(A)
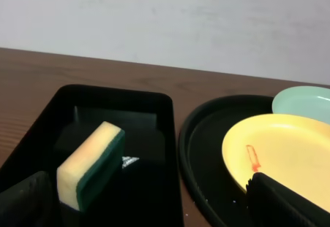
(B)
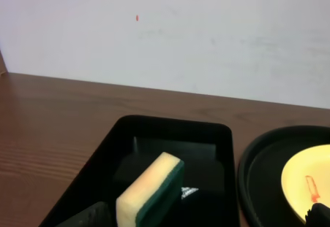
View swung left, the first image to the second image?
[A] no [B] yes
[B] yes
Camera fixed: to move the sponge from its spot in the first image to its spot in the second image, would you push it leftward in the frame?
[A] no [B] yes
[A] no
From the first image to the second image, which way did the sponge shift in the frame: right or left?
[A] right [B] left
[A] right
